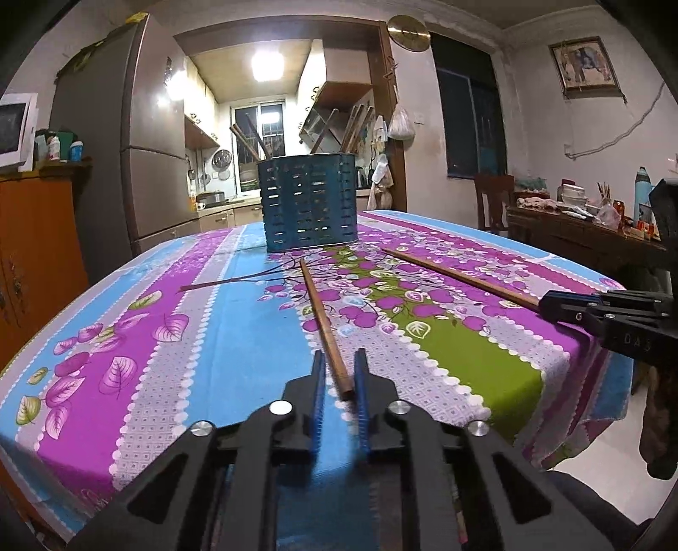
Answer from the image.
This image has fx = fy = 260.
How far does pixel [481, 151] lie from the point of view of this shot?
Estimated at 67.8 inches.

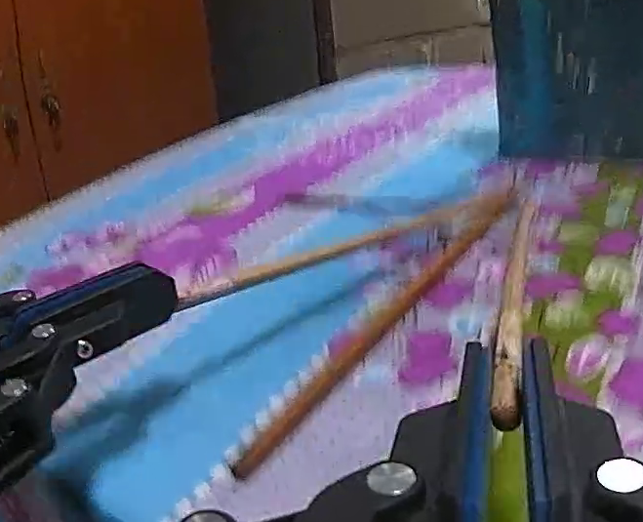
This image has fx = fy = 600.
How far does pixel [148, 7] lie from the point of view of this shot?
Estimated at 39.3 inches.

